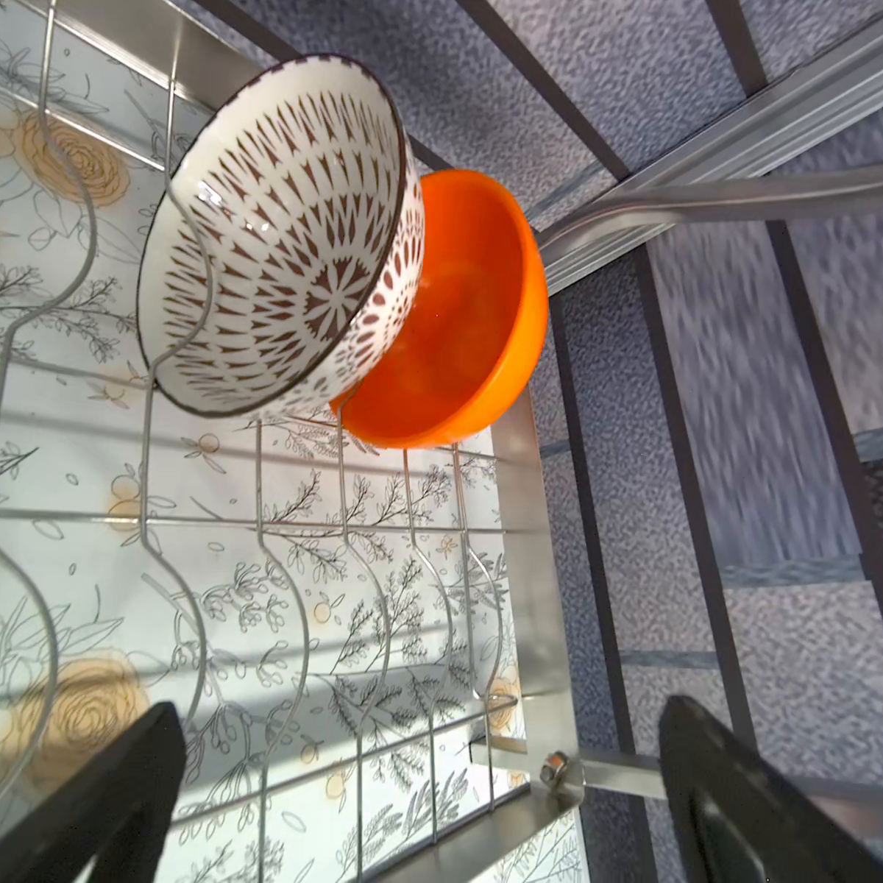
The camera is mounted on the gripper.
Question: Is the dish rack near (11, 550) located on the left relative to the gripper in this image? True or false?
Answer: True

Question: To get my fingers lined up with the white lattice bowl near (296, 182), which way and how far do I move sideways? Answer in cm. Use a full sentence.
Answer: Seen from the wrist camera, the white lattice bowl near (296, 182) is offset from the fingertips by 5.0 centimetres to the left.

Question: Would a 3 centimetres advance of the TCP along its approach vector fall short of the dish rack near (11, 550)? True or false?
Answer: True

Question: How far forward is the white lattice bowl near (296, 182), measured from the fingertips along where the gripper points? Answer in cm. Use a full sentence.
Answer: The fingertips would draw even with the white lattice bowl near (296, 182) after a forward move of 15.7 centimetres.

